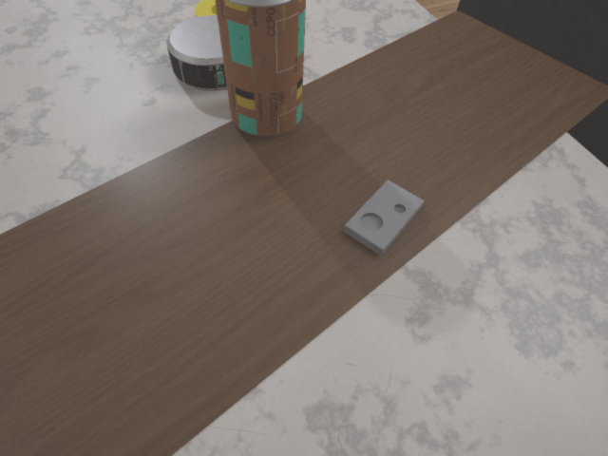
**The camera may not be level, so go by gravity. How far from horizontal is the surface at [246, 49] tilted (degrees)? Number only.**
90

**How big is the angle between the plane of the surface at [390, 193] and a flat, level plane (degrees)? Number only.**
0

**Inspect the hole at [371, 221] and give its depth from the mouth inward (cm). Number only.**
0.4

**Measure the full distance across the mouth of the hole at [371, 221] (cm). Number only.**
1.7

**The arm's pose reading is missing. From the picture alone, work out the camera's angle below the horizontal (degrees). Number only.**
54

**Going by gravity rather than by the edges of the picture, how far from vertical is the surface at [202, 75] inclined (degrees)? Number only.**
0

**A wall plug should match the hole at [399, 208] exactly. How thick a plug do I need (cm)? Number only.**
0.9

